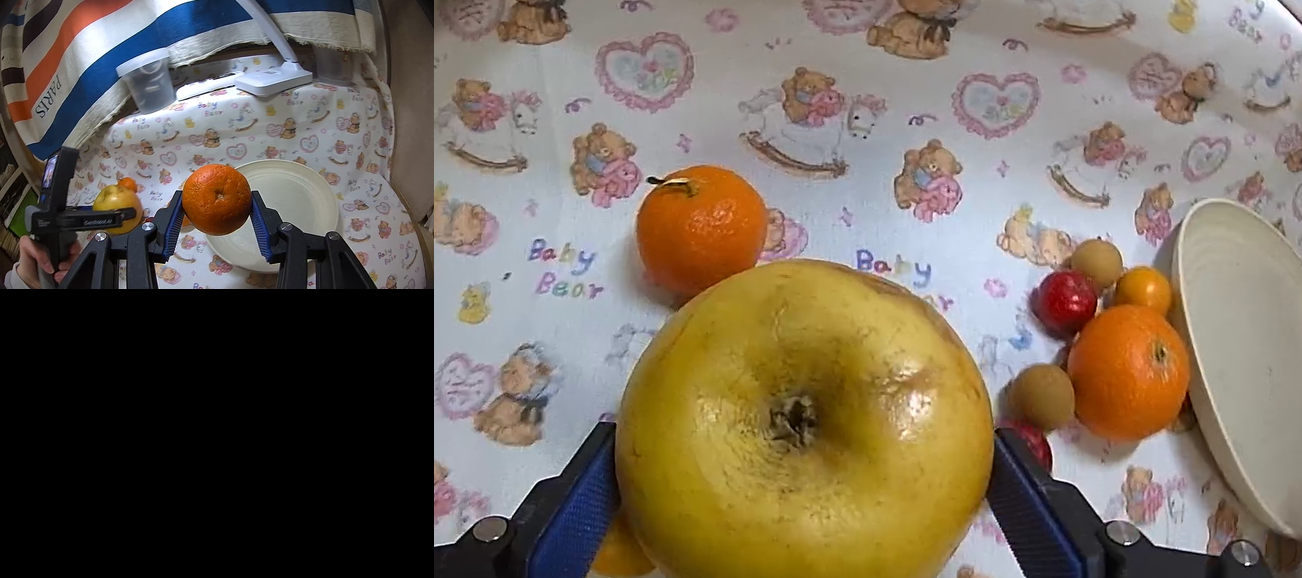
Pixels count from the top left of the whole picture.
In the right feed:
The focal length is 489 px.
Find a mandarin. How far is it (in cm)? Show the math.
Location: (700, 230)
Endpoints: (636, 248), (768, 211)
Apparent span = √((768 - 636)² + (248 - 211)²) = 137 px
Real span ≈ 4.6 cm
Distance from the camera = focal length × real span / apparent span = 489 × 4.6 / 137 = 16.4 cm
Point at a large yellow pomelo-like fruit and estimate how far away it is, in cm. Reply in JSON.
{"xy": [805, 449], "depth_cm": 8.1}
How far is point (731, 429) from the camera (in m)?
0.081
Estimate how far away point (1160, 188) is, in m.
0.196
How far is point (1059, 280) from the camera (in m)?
0.170
